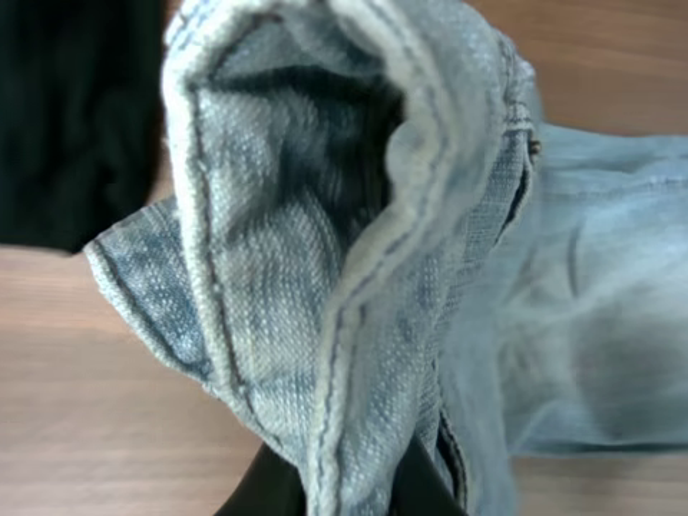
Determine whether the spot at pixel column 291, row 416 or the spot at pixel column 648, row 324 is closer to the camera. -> spot at pixel column 291, row 416
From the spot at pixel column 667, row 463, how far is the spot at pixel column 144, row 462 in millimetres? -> 362
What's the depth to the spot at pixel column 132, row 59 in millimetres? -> 266
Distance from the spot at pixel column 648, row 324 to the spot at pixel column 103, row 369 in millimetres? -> 358
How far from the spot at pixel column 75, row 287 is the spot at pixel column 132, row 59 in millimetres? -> 139
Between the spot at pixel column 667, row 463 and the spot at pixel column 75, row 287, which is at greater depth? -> spot at pixel column 667, row 463
